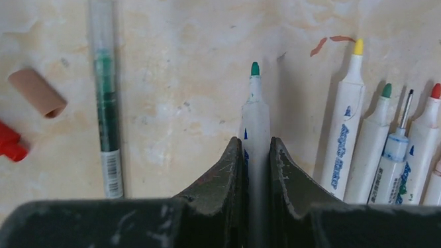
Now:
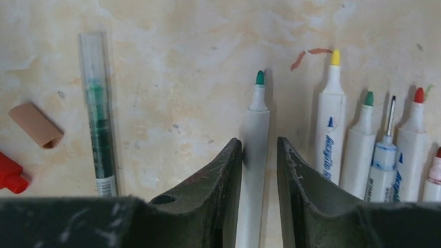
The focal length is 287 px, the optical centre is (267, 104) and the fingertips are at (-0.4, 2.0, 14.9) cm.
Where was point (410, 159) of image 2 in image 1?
[421, 152]
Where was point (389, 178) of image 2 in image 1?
[398, 169]
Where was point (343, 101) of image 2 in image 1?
[362, 91]
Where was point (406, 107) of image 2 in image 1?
[421, 101]
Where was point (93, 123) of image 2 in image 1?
[100, 95]
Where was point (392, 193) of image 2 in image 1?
[400, 183]
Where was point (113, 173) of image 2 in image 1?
[118, 148]
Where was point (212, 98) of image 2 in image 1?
[227, 78]
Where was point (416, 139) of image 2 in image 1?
[429, 133]
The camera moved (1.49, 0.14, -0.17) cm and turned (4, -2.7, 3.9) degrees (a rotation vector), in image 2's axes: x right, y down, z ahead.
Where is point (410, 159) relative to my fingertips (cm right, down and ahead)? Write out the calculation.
Same point in image 1: (421, 152)
Lens distortion: small
With the camera's turn undone = (421, 152) rotated by (-4, 2.7, -3.9) degrees = (445, 163)
Shift in x = 445 − 410 = 35 px
Pixels from centre = 445 − 267 = 178 px
Depth = (focal length × move right − pixels from centre × move ahead) / shift = (287 × 1.49 − 178 × (-0.17)) / 35 = (427.63 − (-30.26)) / 35 = 457.89 / 35 = 13.1 cm
Right of the camera = (x − centre x) × depth / focal length = (410 − 267) × 13.1 / 287 = 6.5 cm
Down from the camera = (y − centre y) × depth / focal length = (159 − 104) × 13.1 / 287 = 2.5 cm
From the fingertips = (right, down, depth) − fingertips = (6.5, 2.5, 13.1) − (-0.4, 2.0, 14.9) = (6.9, 0.5, -1.8) cm
Would closing now pinch that exact spot? no
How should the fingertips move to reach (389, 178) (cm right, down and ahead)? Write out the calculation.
Same point in image 1: (398, 169)
Lens distortion: small
With the camera's turn undone = (398, 169) rotated by (-4, 2.7, -3.9) degrees = (422, 182)
Shift in x = 422 − 389 = 33 px
Pixels from centre = 422 − 267 = 155 px
Depth = (focal length × move right − pixels from centre × move ahead) / shift = (287 × 1.49 − 155 × (-0.17)) / 33 = (427.63 − (-26.35)) / 33 = 453.98 / 33 = 13.8 cm
Right of the camera = (x − centre x) × depth / focal length = (389 − 267) × 13.8 / 287 = 5.9 cm
Down from the camera = (y − centre y) × depth / focal length = (178 − 104) × 13.8 / 287 = 3.6 cm
From the fingertips = (right, down, depth) − fingertips = (5.9, 3.6, 13.8) − (-0.4, 2.0, 14.9) = (6.3, 1.6, -1.1) cm
Would closing now pinch that exact spot? no
